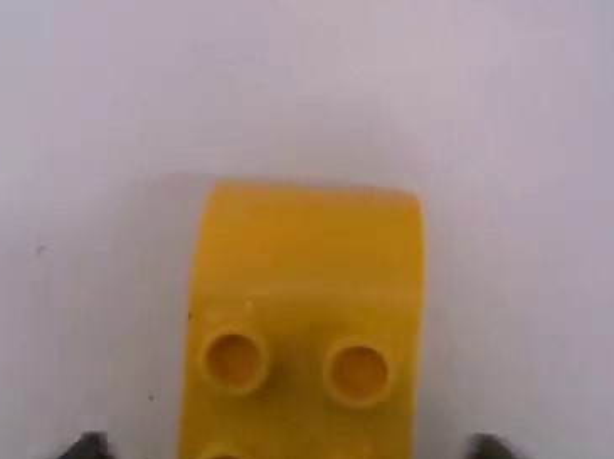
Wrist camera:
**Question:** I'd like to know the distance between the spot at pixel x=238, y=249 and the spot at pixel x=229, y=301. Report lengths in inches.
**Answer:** 0.3 inches.

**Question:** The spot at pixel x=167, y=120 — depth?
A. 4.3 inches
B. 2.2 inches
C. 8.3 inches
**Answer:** A

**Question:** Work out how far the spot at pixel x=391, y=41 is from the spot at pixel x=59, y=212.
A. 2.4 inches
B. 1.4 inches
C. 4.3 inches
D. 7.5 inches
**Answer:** A

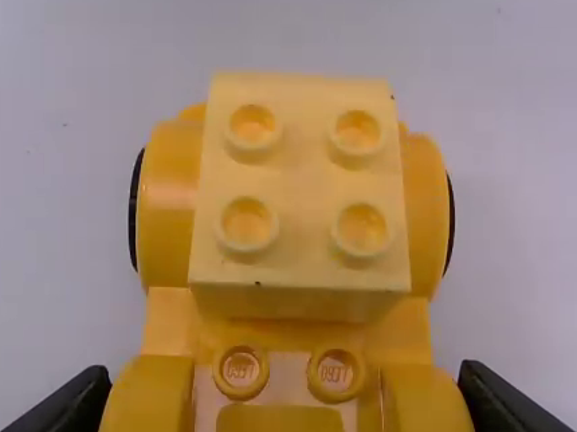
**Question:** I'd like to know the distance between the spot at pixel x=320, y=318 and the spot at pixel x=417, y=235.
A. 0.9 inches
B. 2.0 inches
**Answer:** A

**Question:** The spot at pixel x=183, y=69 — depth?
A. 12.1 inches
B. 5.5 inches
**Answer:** B

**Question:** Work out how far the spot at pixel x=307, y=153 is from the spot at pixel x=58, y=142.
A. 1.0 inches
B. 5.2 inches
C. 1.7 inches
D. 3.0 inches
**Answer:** D

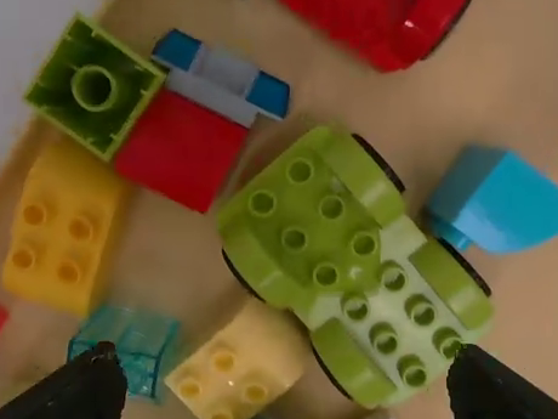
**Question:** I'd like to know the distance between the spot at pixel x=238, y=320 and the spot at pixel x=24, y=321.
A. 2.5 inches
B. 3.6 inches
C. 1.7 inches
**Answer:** B

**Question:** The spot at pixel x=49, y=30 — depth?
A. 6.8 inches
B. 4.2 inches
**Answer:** A

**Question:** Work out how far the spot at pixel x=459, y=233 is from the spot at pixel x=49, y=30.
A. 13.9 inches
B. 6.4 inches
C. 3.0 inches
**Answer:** B

